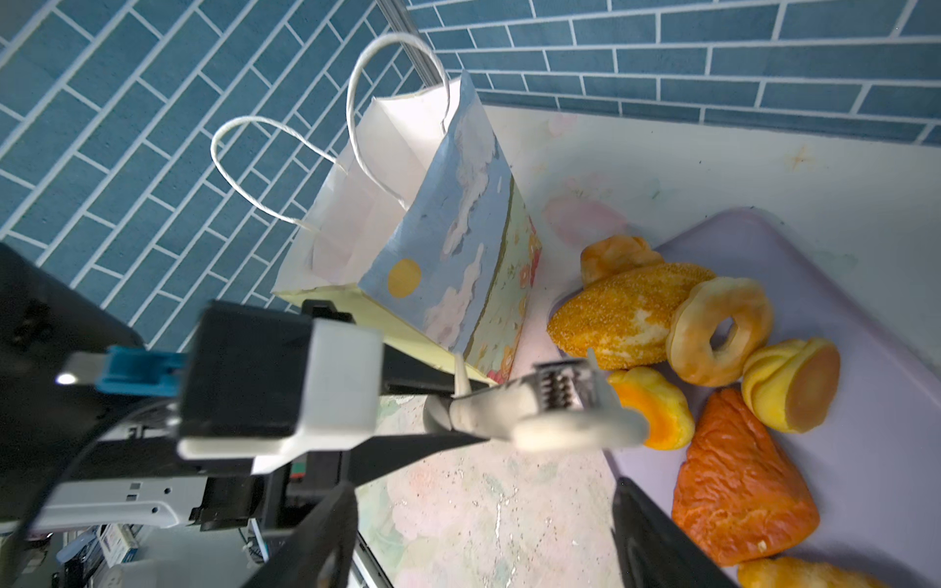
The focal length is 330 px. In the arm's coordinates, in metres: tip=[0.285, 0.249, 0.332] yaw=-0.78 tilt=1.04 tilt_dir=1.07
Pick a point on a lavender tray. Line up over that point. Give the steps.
Lavender tray: pixel (867, 460)
Where the gripper would land: (606, 504)
Offset right in the picture: about 0.217 m
Offset up in the picture: about 0.028 m
Picture right, in the arm's axes = (cos(yaw), sin(yaw)) = (cos(-0.78), sin(-0.78)) = (0.711, -0.703)
Picture up, in the arm's axes = (-sin(yaw), cos(yaw)) = (0.703, 0.711)
Move = offset right * picture right + offset up * picture up = 0.217 * (0.711, -0.703) + 0.028 * (0.703, 0.711) = (0.174, -0.133) m
Target = tip + move = (0.285, 0.249) + (0.174, -0.133) = (0.459, 0.116) m
Distance to move = sqrt(0.174^2 + (-0.133)^2) = 0.219 m
Already lined up (within 0.02 m)? 0.219 >= 0.02, so no
